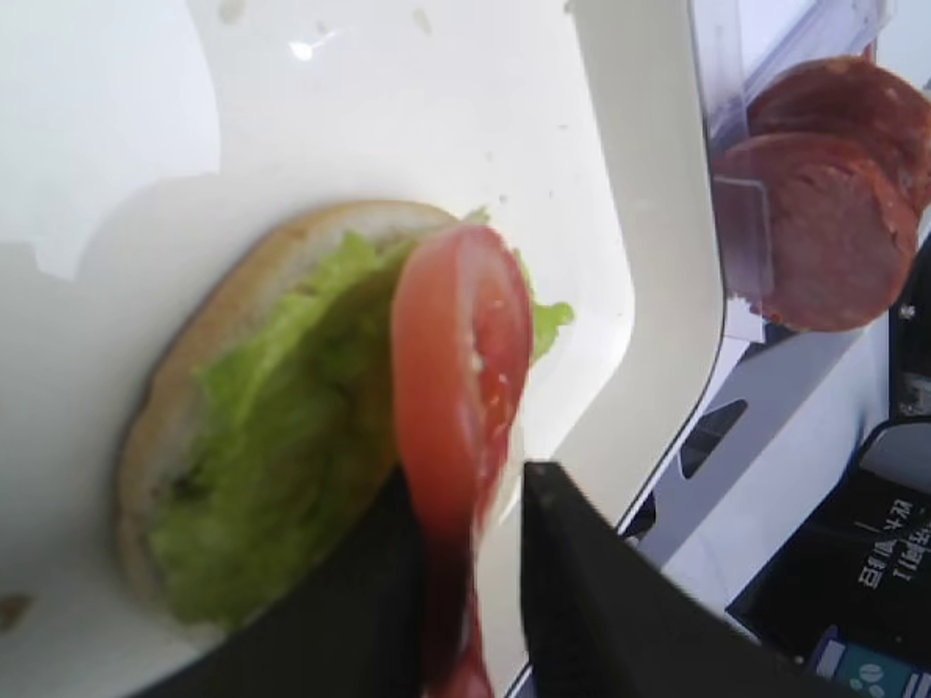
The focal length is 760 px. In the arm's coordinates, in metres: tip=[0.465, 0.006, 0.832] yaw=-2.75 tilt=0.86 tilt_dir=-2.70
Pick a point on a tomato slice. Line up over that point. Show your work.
Tomato slice: at (459, 377)
Going straight down, the gripper lands at: (308, 437)
Gap right in the image ≈ -0.015 m (measured in the arm's xy plane; from this camera angle, the point appears right of the landing spot)
Gap up in the image ≈ 0.031 m
Image right, in the arm's axes = (cos(yaw), sin(yaw)) = (cos(-2.75), sin(-2.75)) = (-0.924, -0.382)
Image up, in the arm's axes = (-sin(yaw), cos(yaw)) = (0.382, -0.924)
Move = gap right × image right + gap up × image up = -0.015 × (-0.924, -0.382) + 0.031 × (0.382, -0.924) = (0.026, -0.023) m
New position = tip + move = (0.465, 0.006) + (0.026, -0.023) = (0.491, -0.017) m
Distance to move = √(0.026² + (-0.023)²) = 0.035 m
Lined up already (within 0.02 m)? 0.035 ≥ 0.02, so no
